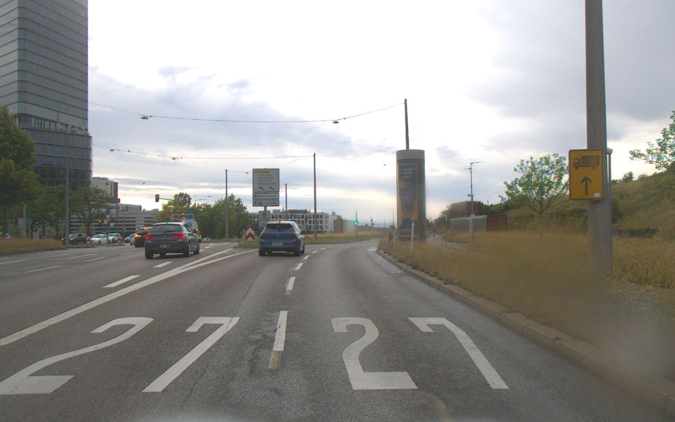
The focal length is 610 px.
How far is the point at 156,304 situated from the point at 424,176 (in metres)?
20.9

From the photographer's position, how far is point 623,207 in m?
52.8

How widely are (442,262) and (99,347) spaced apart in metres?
9.82

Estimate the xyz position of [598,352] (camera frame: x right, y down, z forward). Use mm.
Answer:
(2835, 1465, 6533)

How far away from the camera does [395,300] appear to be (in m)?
11.6

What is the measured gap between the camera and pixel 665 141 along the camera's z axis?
21409 millimetres

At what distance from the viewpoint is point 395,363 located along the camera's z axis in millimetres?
6506

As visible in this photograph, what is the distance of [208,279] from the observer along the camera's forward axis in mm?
15740

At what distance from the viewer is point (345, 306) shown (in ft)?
35.6

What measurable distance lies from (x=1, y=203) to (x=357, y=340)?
117 ft

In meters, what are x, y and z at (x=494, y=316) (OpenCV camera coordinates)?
(2.49, 1.59, 9.56)

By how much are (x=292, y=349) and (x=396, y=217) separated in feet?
70.5

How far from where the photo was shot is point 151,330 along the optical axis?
27.6 feet

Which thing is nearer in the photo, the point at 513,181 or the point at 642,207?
the point at 513,181

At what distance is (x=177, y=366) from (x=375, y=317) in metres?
3.95

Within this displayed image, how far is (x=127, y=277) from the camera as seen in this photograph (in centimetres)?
1662

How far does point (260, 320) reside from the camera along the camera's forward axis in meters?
9.14

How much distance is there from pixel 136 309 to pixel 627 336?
25.1 ft

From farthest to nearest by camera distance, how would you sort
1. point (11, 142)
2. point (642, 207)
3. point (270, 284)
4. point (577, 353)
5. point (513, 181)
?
point (642, 207)
point (11, 142)
point (513, 181)
point (270, 284)
point (577, 353)

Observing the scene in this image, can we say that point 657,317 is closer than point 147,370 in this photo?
No

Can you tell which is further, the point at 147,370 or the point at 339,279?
the point at 339,279

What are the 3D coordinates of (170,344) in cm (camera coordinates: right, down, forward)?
(-202, 155, 737)

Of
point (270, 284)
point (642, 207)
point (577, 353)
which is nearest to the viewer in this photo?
point (577, 353)
